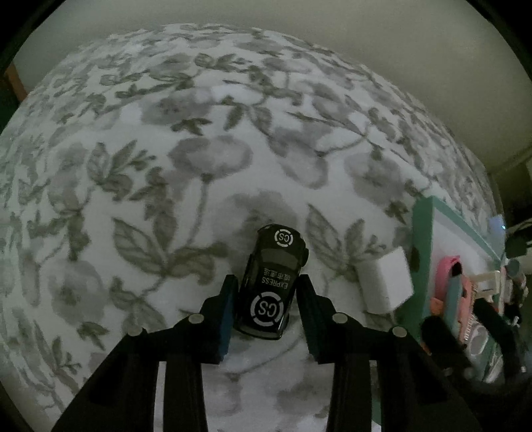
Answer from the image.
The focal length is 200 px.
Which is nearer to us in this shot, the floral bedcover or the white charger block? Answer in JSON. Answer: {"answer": "white charger block"}
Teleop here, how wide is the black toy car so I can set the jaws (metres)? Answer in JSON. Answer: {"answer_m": 0.031}
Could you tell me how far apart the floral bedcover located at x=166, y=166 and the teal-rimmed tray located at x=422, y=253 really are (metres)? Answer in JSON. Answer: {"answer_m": 0.236}
